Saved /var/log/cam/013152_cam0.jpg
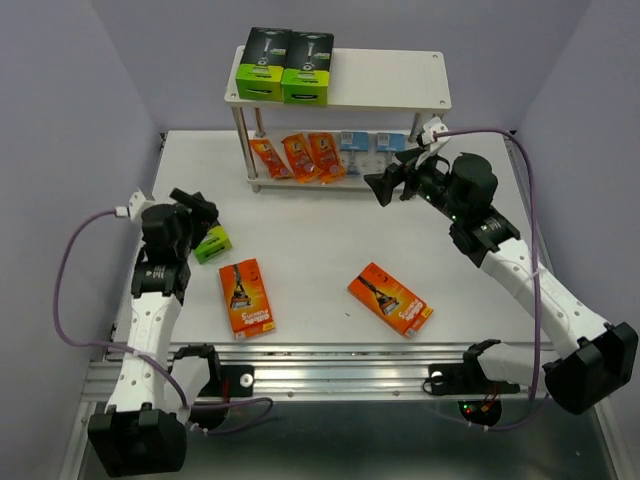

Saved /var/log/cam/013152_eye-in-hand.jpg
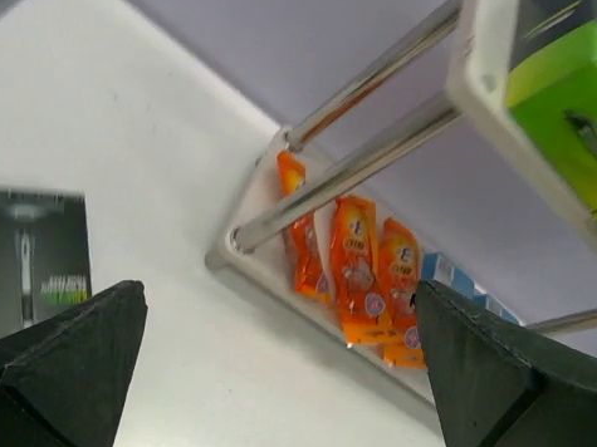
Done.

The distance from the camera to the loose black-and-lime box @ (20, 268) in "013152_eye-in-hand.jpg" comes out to 360 mm.
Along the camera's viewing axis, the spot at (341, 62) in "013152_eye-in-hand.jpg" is 591 mm out.
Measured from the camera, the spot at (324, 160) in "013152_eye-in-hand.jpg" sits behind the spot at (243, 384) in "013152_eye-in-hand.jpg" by 103 mm.
